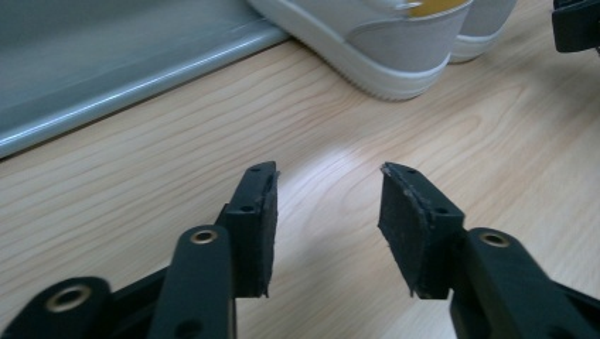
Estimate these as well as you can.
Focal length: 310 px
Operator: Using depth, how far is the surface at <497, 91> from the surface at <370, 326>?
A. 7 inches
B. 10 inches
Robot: A
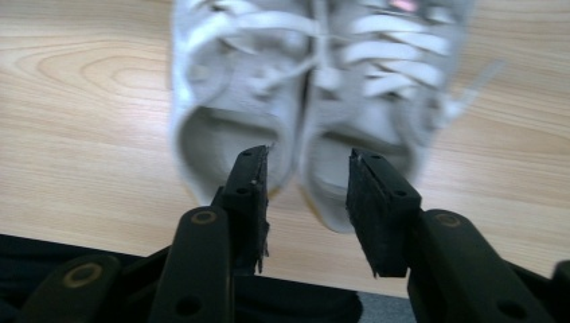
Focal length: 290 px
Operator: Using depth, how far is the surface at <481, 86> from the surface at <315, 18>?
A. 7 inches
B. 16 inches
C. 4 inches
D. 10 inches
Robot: C
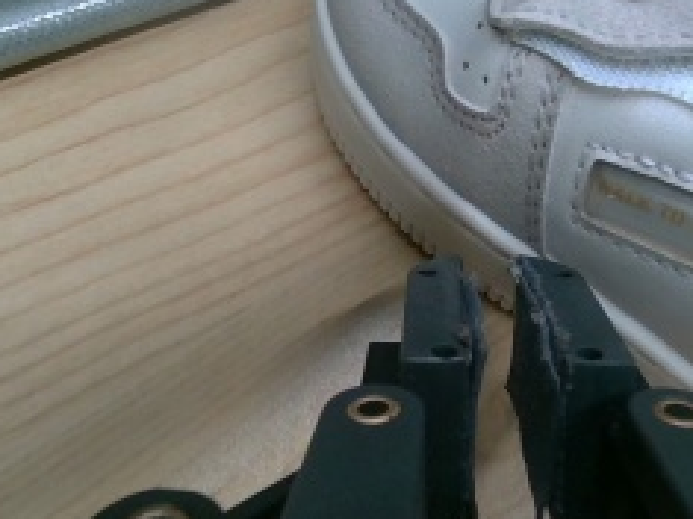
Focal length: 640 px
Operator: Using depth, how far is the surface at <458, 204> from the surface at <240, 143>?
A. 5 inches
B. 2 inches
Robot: B
